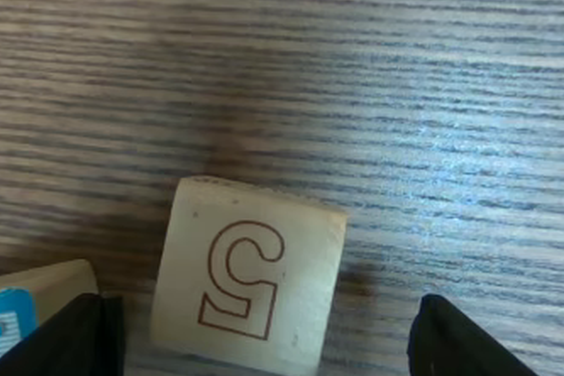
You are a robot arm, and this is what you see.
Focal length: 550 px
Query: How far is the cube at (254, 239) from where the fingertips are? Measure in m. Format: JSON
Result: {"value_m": 0.017}
